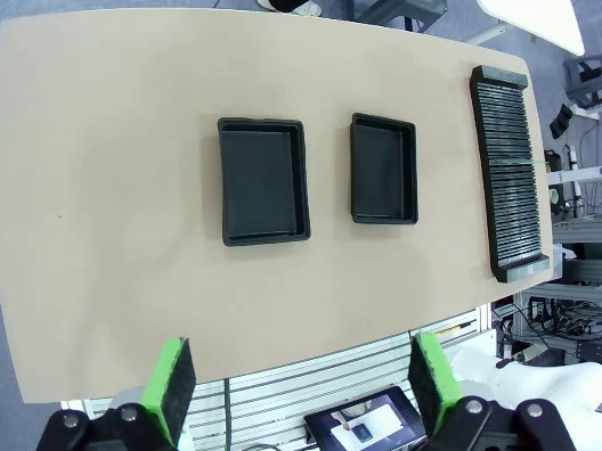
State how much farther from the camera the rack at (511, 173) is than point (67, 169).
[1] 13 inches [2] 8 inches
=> [1] 13 inches
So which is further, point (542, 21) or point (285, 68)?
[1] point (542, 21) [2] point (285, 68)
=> [1] point (542, 21)
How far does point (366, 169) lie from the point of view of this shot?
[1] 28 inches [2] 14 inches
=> [1] 28 inches
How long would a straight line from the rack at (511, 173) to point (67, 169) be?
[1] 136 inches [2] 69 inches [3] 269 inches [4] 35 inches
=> [4] 35 inches
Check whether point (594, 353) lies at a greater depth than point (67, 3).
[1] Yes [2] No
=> [1] Yes
